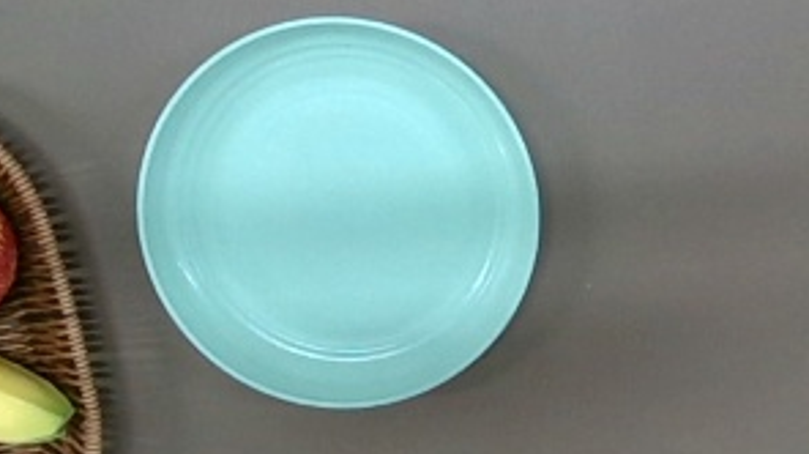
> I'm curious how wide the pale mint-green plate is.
Just about 20 centimeters.
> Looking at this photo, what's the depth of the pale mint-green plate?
Roughly 55 centimeters from the viewpoint.
